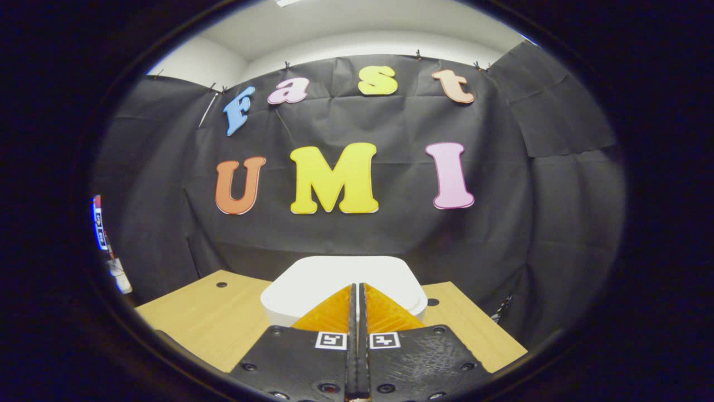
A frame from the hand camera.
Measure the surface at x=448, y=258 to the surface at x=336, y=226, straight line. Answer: 0.473 meters
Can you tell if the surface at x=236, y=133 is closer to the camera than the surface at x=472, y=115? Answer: No
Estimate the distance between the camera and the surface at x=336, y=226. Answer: 0.658 meters
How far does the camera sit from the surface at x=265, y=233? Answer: 0.659 meters
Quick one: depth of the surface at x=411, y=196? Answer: 0.624 meters
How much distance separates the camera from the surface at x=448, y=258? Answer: 0.621 meters
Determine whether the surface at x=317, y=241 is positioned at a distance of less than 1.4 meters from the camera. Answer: Yes
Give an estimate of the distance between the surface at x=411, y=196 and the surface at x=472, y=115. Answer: 0.531 meters
